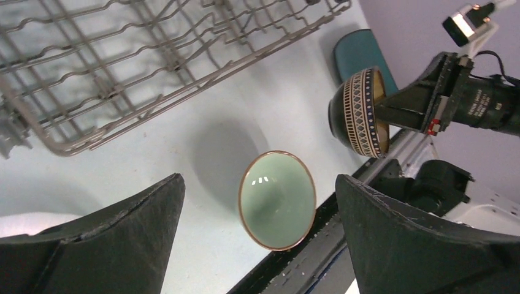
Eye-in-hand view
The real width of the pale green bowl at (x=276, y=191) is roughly 4.1 inches.
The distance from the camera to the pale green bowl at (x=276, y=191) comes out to 14.4 inches.
